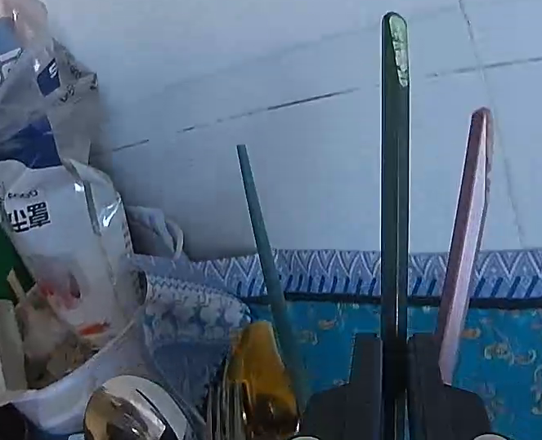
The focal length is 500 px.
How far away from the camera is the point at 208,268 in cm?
34.7

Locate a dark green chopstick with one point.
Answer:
(396,194)

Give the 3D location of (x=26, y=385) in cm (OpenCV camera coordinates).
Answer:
(-19.8, 12.4, 34.8)

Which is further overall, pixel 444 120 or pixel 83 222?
pixel 83 222

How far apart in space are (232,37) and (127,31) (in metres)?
0.087

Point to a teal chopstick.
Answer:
[269,260]

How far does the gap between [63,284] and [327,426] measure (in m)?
0.252

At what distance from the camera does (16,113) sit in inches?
9.31

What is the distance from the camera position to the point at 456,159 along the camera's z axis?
0.242 meters

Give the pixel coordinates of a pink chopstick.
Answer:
(469, 227)

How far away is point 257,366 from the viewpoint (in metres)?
0.167

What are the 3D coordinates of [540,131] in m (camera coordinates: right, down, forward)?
(0.123, -0.042, 0.207)

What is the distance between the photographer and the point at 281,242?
13.91 inches

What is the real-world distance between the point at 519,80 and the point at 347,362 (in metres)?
0.213

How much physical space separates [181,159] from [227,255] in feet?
0.283

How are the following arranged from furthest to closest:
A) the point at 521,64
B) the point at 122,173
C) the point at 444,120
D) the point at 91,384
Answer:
the point at 122,173
the point at 91,384
the point at 444,120
the point at 521,64

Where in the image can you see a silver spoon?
(130, 415)

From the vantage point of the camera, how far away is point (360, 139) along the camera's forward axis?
0.267 metres

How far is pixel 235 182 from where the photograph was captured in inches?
13.43

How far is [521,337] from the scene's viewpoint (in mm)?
253

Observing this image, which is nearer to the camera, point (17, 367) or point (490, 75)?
point (490, 75)
